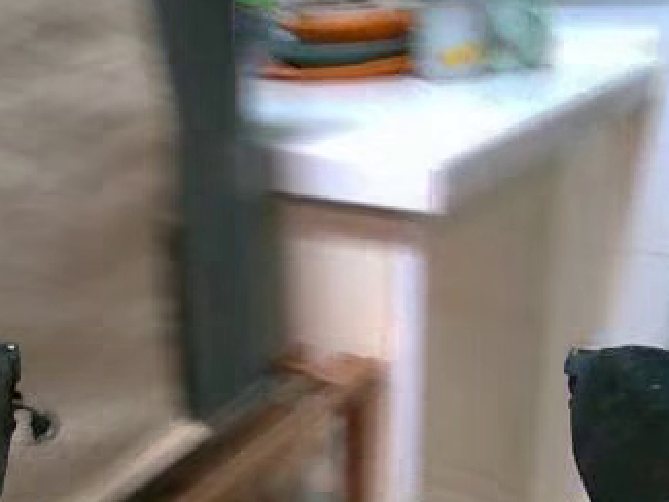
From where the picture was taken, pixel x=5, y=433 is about 0.09m away.
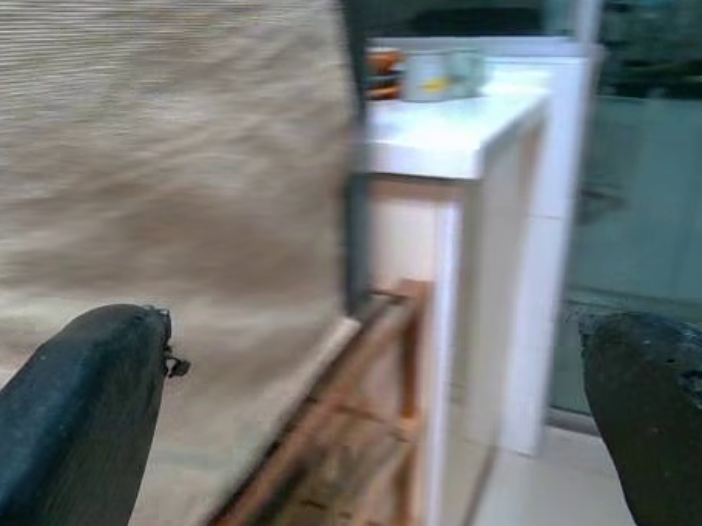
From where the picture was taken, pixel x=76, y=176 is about 0.26m away.
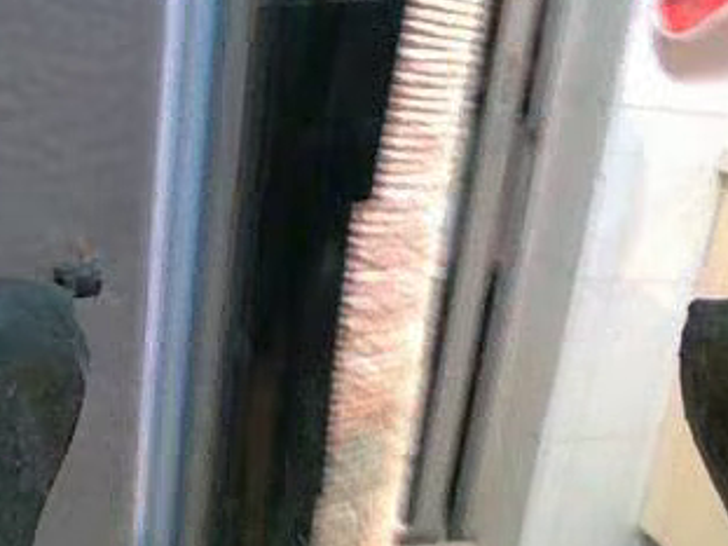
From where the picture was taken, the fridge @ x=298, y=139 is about 0.12m away.
